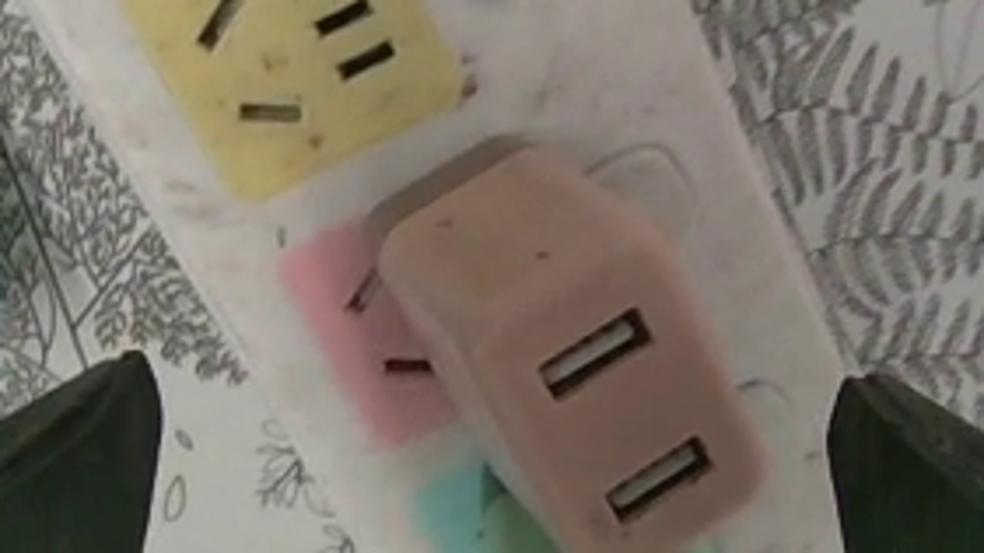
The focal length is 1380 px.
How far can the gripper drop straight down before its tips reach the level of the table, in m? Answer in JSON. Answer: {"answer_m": 0.075}
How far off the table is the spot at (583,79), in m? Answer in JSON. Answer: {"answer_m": 0.031}
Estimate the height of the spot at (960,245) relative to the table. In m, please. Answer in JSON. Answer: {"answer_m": 0.000}
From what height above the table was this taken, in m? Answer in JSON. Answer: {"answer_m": 0.208}
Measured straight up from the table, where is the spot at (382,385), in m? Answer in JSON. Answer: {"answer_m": 0.031}
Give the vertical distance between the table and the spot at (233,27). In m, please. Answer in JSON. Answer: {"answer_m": 0.030}
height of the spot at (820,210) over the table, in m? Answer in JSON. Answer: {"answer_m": 0.000}
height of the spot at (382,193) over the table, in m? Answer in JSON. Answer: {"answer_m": 0.030}
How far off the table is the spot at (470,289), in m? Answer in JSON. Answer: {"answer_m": 0.072}
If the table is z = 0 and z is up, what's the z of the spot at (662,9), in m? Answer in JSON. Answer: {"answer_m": 0.030}
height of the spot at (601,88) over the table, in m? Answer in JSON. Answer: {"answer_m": 0.030}
